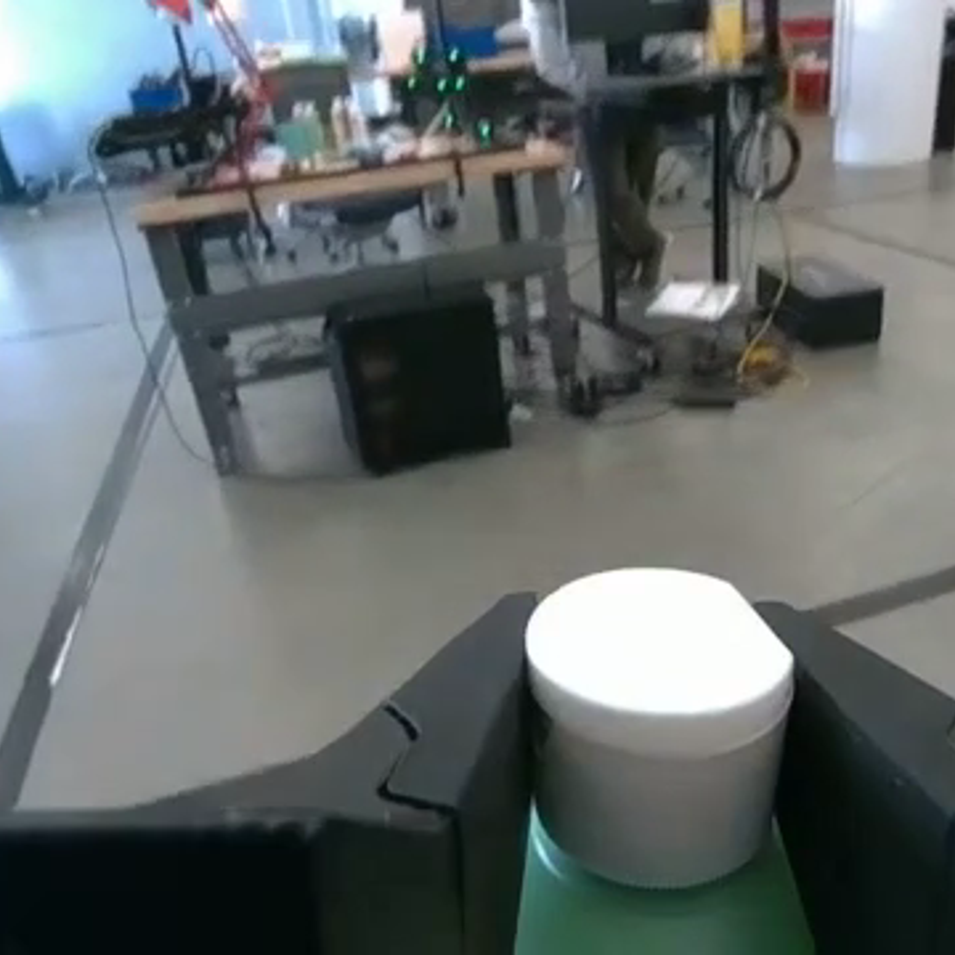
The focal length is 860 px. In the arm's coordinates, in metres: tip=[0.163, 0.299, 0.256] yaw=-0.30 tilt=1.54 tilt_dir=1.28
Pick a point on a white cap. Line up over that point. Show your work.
White cap: pixel (656, 696)
Going straight down, the gripper lands at: (646, 635)
Offset right in the image ≈ 0.000 m
Offset up in the image ≈ -0.026 m
Image right, in the arm's axes = (cos(yaw), sin(yaw)) = (cos(-0.30), sin(-0.30)) = (0.955, -0.296)
Image up, in the arm's axes = (-sin(yaw), cos(yaw)) = (0.296, 0.955)
Move = offset right × image right + offset up × image up = 0.000 × (0.955, -0.296) + (-0.026) × (0.296, 0.955) = (-0.008, -0.025) m
New position = tip + move = (0.163, 0.299) + (-0.008, -0.025) = (0.155, 0.274) m
Distance to move = √((-0.008)² + (-0.025)²) = 0.026 m
Lined up before the move (within 0.02 m)? 0.026 ≥ 0.02, so no
